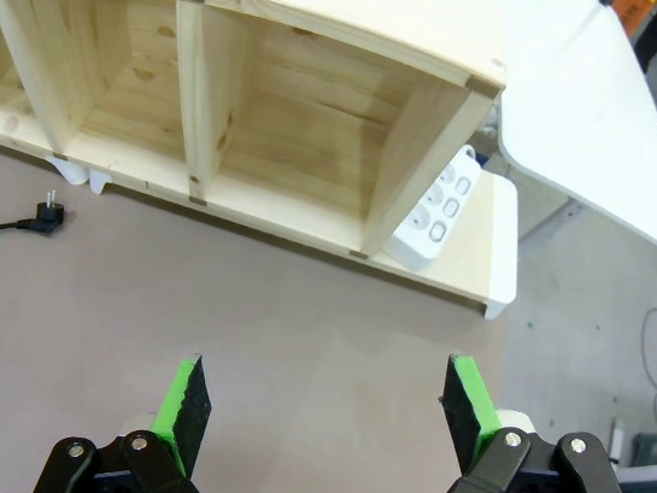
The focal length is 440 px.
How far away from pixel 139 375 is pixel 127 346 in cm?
3.5

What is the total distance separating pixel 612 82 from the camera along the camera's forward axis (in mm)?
985

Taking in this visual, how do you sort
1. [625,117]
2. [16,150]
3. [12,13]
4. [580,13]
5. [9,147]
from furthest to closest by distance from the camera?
[580,13], [625,117], [16,150], [9,147], [12,13]

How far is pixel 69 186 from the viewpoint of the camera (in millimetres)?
494

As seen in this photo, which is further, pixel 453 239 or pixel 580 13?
pixel 580 13

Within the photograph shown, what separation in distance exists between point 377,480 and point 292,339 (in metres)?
0.189

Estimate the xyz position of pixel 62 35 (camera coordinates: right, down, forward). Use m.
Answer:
(-0.268, -0.214, 0.347)

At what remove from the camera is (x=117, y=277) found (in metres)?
0.464

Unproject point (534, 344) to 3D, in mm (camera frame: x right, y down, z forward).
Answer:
(824, 388, 1587)

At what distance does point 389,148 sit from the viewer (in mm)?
500

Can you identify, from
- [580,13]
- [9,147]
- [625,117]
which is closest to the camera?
[9,147]

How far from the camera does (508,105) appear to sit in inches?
30.76

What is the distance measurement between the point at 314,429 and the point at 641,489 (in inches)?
67.44

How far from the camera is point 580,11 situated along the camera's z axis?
1151mm

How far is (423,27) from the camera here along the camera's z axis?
24.7cm

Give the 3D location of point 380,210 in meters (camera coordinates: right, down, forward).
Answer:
(0.052, -0.036, 0.436)

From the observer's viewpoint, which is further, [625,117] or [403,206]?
[625,117]

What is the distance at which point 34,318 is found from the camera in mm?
419

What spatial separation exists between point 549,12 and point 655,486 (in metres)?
1.760

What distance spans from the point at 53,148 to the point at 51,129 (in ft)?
0.129

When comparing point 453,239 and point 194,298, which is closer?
point 194,298

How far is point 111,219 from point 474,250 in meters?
0.455

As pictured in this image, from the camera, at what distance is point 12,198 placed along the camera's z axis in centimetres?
46.9
